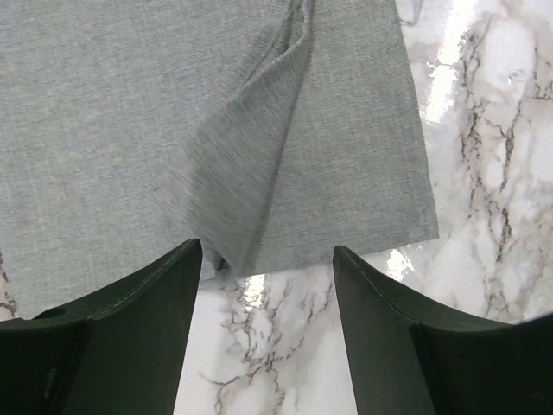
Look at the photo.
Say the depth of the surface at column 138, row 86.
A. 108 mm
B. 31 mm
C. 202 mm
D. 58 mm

C

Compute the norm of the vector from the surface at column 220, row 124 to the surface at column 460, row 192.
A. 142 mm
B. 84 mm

A

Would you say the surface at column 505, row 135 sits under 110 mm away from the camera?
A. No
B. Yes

A

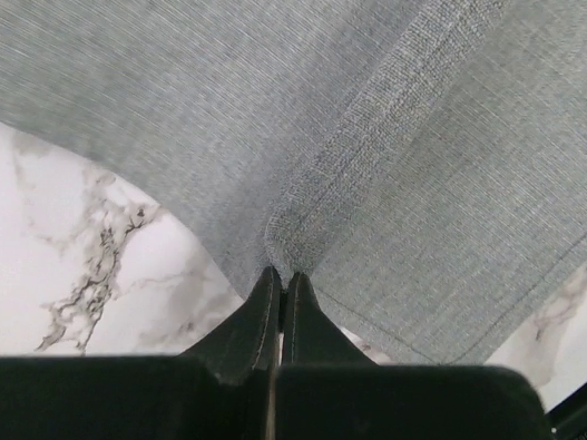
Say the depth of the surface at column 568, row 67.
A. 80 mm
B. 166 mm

B

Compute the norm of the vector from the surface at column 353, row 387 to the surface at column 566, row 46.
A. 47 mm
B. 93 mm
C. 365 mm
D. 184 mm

D

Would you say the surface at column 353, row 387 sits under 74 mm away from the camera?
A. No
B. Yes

B

